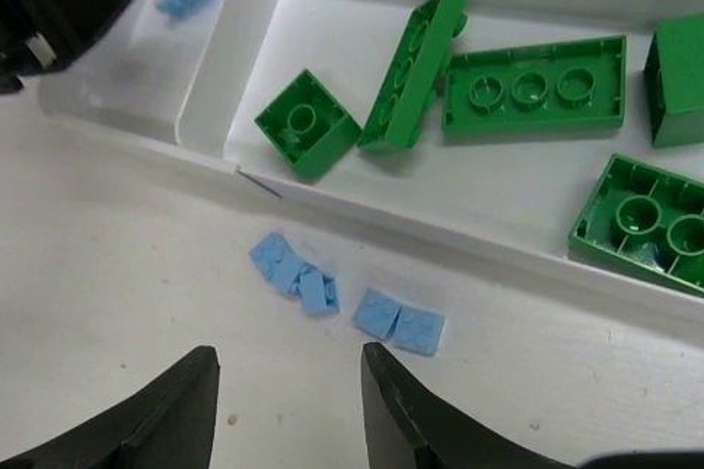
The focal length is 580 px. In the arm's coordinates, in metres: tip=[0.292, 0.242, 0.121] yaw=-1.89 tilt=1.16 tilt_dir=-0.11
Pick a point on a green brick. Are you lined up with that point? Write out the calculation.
Green brick: pixel (653, 226)
Going straight down, the gripper lands at: (398, 380)
Offset right in the image ~ 0.094 m
Offset up in the image ~ 0.043 m
Image right, in the arm's axes = (cos(yaw), sin(yaw)) = (cos(-1.89), sin(-1.89)) = (-0.314, -0.949)
Image up, in the arm's axes = (-sin(yaw), cos(yaw)) = (0.949, -0.314)
Move = offset right * image right + offset up * image up = 0.094 * (-0.314, -0.949) + 0.043 * (0.949, -0.314) = (0.011, -0.103) m
Target = tip + move = (0.292, 0.242) + (0.011, -0.103) = (0.303, 0.139) m
Distance to move = sqrt(0.011**2 + (-0.103)**2) = 0.104 m
Lined up (within 0.02 m)? 0.104 >= 0.02, so no
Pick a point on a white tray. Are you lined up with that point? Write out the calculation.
White tray: pixel (321, 8)
Going straight down, the gripper lands at: (398, 380)
Offset right in the image ~ -0.025 m
Offset up in the image ~ 0.173 m
Image right, in the arm's axes = (cos(yaw), sin(yaw)) = (cos(-1.89), sin(-1.89)) = (-0.314, -0.949)
Image up, in the arm's axes = (-sin(yaw), cos(yaw)) = (0.949, -0.314)
Move = offset right * image right + offset up * image up = -0.025 * (-0.314, -0.949) + 0.173 * (0.949, -0.314) = (0.172, -0.031) m
Target = tip + move = (0.292, 0.242) + (0.172, -0.031) = (0.464, 0.211) m
Distance to move = sqrt(0.172**2 + (-0.031)**2) = 0.175 m
Lined up (within 0.02 m)? 0.175 >= 0.02, so no
